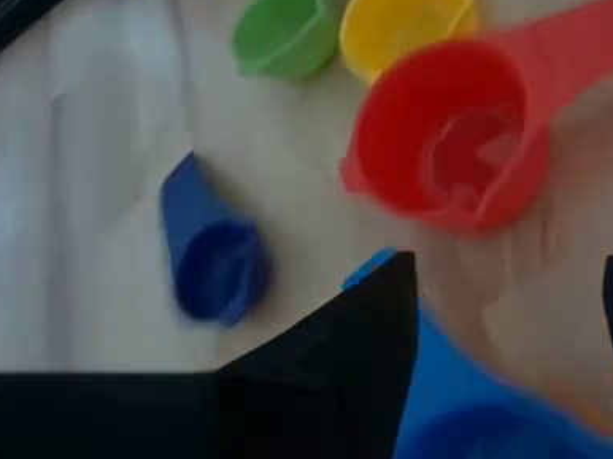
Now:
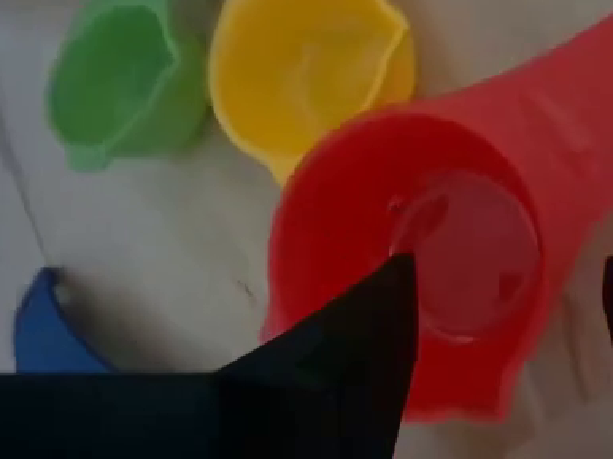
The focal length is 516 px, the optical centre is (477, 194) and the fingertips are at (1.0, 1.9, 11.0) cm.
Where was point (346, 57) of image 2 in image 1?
[432, 29]
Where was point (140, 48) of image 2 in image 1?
[297, 9]
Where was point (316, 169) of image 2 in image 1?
[395, 77]
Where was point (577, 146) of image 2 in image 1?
[558, 68]
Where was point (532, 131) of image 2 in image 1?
[531, 59]
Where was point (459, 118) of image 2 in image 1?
[492, 44]
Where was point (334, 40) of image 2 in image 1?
[426, 16]
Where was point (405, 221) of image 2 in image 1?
[446, 130]
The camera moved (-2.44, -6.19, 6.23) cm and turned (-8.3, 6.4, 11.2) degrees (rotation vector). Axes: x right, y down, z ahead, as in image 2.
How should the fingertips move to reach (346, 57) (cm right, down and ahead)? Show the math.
Same point in image 1: (432, 29)
Lens distortion: small
Corrected for the turn = (432, 29) rotated by (8.3, -6.4, -11.2) degrees = (327, -43)
Parallax in y = -43 - 57 = -100 px
Pixels from centre = -43 - 194 = -237 px
Depth = (focal length * move down - pixels from centre * move ahead) / parallax = (516 * (-6.19) - (-237) * 6.23) / (-100) = (-3194.04 - (-1476.51)) / (-100) = -1717.53 / (-100) = 17.2 cm
Right of the camera = (x - centre x) * depth / focal length = (346 - 477) * 17.2 / 516 = -4.4 cm
Down from the camera = (y - centre y) * depth / focal length = (57 - 194) * 17.2 / 516 = -4.6 cm
Offset = (right, down, depth) - fingertips = (-4.4, -4.6, 17.2) - (1.0, 1.9, 11.0) = (-5.4, -6.5, 6.2) cm
Between the fingers? no
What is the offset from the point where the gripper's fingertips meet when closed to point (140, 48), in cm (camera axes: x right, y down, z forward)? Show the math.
Same point in image 1: (297, 9)
Lens distortion: small
Corrected for the turn = (297, 9) rotated by (8.3, -6.4, -11.2) degrees = (171, -43)
Parallax in y = -43 - 48 = -91 px
Pixels from centre = -43 - 194 = -237 px
Depth = (focal length * move down - pixels from centre * move ahead) / parallax = (516 * (-6.19) - (-237) * 6.23) / (-91) = (-3194.04 - (-1476.51)) / (-91) = -1717.53 / (-91) = 18.9 cm
Right of the camera = (x - centre x) * depth / focal length = (140 - 477) * 18.9 / 516 = -12.3 cm
Down from the camera = (y - centre y) * depth / focal length = (48 - 194) * 18.9 / 516 = -5.3 cm
Offset = (right, down, depth) - fingertips = (-12.3, -5.3, 18.9) - (1.0, 1.9, 11.0) = (-13.3, -7.2, 7.9) cm
Between the fingers? no
